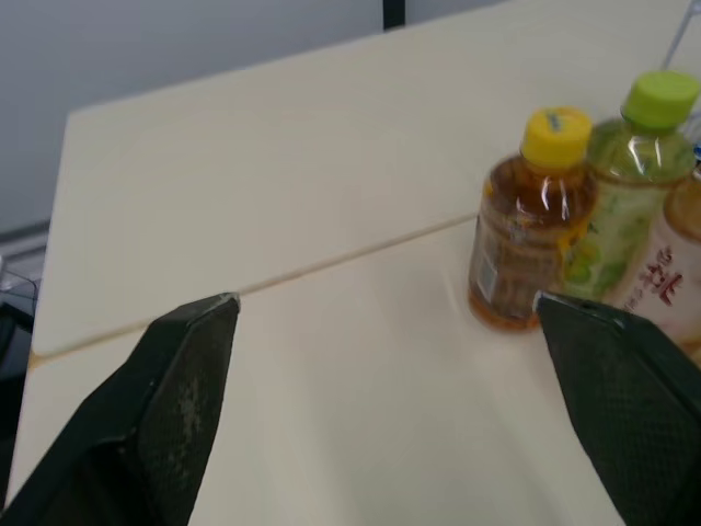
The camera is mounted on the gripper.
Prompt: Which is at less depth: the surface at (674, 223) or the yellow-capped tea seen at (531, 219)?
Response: The surface at (674, 223)

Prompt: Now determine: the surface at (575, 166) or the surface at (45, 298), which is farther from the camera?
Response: The surface at (45, 298)

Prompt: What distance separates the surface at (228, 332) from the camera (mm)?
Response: 92 mm

